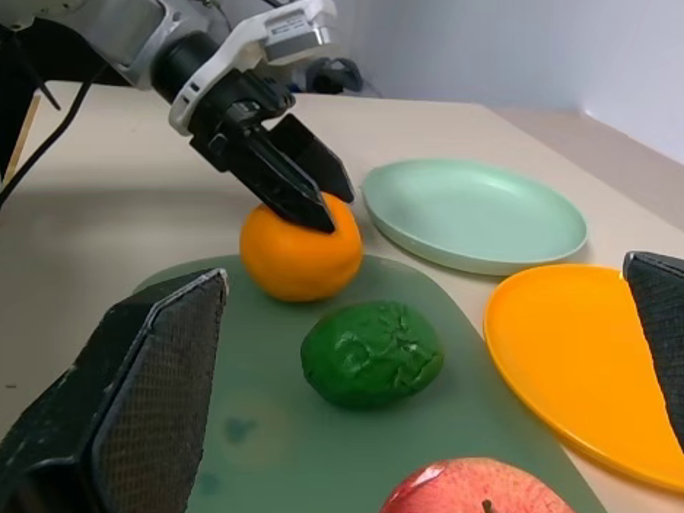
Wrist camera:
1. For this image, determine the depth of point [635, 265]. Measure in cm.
Point [635, 265] sits about 10 centimetres away.
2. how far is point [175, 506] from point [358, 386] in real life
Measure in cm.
They're about 20 centimetres apart.
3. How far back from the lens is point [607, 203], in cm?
About 60 centimetres.
